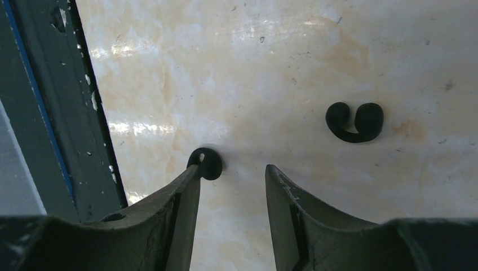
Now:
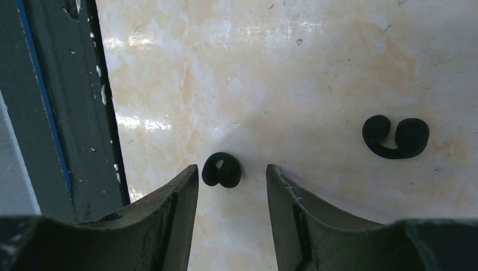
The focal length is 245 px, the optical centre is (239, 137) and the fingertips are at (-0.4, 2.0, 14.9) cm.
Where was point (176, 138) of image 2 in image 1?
[162, 137]
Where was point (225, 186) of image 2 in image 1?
[207, 178]
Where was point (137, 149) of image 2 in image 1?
[128, 150]
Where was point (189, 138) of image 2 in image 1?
[173, 136]
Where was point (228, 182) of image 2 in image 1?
[210, 174]
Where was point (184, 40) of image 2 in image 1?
[160, 46]
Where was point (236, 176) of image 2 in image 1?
[217, 168]
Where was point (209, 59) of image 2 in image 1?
[184, 61]
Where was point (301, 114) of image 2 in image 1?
[270, 106]
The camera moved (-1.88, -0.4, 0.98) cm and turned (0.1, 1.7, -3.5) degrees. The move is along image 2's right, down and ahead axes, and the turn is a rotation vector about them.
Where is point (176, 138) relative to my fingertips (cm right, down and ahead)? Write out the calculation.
In image 1: (162, 137)
Lens distortion: small
Corrected for the turn = (162, 137) rotated by (-0.1, -1.7, 3.5) degrees = (154, 132)
Shift in x = 154 − 176 = -22 px
Pixels from centre = 154 − 239 = -85 px
Depth = (focal length × move right − pixels from centre × move ahead) ÷ shift = (245 × (-1.88) − (-85) × 0.98) ÷ (-22) = (-460.6 − (-83.3)) ÷ (-22) = -377.3 ÷ (-22) = 17.2 cm
Right of the camera = (x − centre x) × depth ÷ focal length = (176 − 239) × 17.2 ÷ 245 = -4.4 cm
Down from the camera = (y − centre y) × depth ÷ focal length = (138 − 137) × 17.2 ÷ 245 = 0.1 cm
Offset = (right, down, depth) − fingertips = (-4.4, 0.1, 17.2) − (-0.4, 2.0, 14.9) = (-4.0, -1.9, 2.3) cm
Would closing now pinch that exact spot? no
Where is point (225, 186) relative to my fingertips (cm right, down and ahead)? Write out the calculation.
In image 1: (207, 178)
Lens distortion: small
Corrected for the turn = (207, 178) rotated by (-0.1, -1.7, 3.5) degrees = (197, 176)
Shift in x = 197 − 225 = -28 px
Pixels from centre = 197 − 239 = -42 px
Depth = (focal length × move right − pixels from centre × move ahead) ÷ shift = (245 × (-1.88) − (-42) × 0.98) ÷ (-28) = (-460.6 − (-41.16)) ÷ (-28) = -419.44 ÷ (-28) = 15.0 cm
Right of the camera = (x − centre x) × depth ÷ focal length = (225 − 239) × 15.0 ÷ 245 = -0.9 cm
Down from the camera = (y − centre y) × depth ÷ focal length = (186 − 137) × 15.0 ÷ 245 = 3.0 cm
Offset = (right, down, depth) − fingertips = (-0.9, 3.0, 15.0) − (-0.4, 2.0, 14.9) = (-0.5, 1.0, 0.1) cm
Would closing now pinch that exact spot? yes
